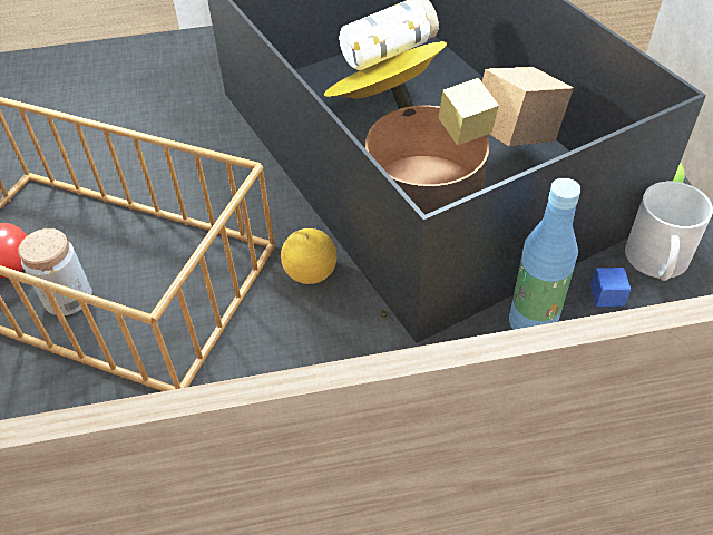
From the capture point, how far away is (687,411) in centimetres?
60.4

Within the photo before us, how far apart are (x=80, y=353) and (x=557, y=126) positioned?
2.285 feet

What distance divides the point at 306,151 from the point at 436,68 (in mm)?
404

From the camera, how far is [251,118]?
4.002ft

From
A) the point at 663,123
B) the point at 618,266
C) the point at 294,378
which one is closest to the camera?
the point at 294,378

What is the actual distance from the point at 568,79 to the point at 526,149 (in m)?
0.12

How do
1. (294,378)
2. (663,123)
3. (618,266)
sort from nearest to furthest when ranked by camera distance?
(294,378), (663,123), (618,266)

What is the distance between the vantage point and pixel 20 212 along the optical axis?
44.41 inches

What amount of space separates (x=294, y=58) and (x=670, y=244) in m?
0.70

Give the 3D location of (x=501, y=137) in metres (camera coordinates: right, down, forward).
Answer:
(0.196, -0.175, 1.036)

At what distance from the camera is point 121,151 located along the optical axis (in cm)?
121.3

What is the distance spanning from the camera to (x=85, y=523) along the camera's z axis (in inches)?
21.61

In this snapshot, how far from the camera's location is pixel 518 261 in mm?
950

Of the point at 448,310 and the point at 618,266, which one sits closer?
the point at 448,310

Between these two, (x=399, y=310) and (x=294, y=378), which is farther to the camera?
(x=399, y=310)

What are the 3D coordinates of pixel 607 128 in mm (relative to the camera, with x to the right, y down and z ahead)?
(354, -196, 1083)

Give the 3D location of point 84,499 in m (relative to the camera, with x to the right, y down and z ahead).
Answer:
(-0.186, 0.158, 0.523)

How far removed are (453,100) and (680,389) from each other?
0.55 meters

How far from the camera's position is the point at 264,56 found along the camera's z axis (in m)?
1.04

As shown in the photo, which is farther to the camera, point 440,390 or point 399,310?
point 399,310

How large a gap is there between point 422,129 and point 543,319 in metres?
0.37

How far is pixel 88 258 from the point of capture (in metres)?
1.06

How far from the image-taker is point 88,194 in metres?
1.14
